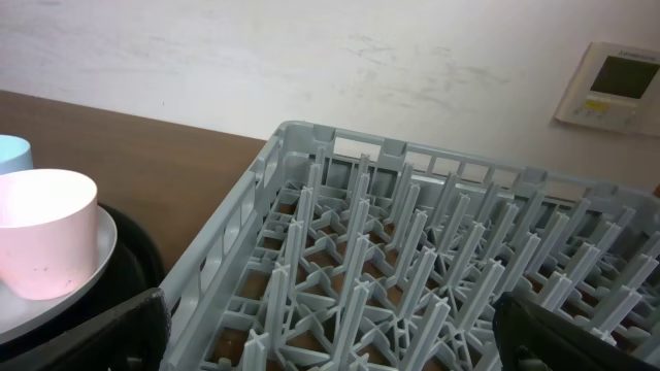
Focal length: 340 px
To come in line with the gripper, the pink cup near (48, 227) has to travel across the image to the right.
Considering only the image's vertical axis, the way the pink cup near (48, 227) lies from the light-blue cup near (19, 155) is down.
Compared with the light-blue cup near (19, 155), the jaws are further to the right in the image.
